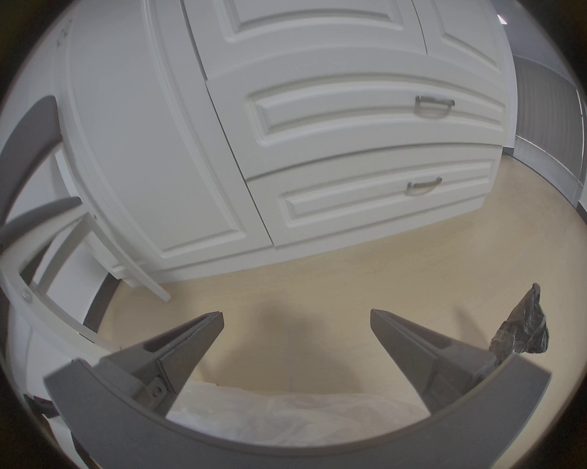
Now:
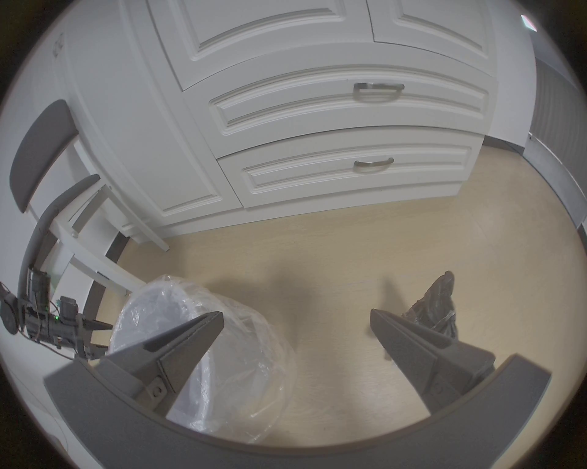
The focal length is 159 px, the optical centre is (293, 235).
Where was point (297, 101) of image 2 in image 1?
[358, 109]
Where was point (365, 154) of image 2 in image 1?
[417, 175]
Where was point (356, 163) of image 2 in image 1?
[410, 185]
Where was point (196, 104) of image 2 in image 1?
[225, 101]
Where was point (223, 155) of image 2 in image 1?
[256, 175]
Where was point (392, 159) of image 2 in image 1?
[440, 179]
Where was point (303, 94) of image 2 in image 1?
[366, 101]
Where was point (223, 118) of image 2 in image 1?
[263, 121]
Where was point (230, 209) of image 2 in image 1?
[254, 247]
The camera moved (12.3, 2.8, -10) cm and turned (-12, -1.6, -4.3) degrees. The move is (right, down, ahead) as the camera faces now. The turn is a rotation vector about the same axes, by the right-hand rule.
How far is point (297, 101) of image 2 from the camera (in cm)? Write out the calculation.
In image 1: (358, 109)
Lens distortion: too large to triangulate
Estimated depth ~ 26.1 cm
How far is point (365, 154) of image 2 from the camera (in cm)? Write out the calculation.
In image 1: (417, 175)
Lens distortion: too large to triangulate
Estimated depth ~ 35.3 cm
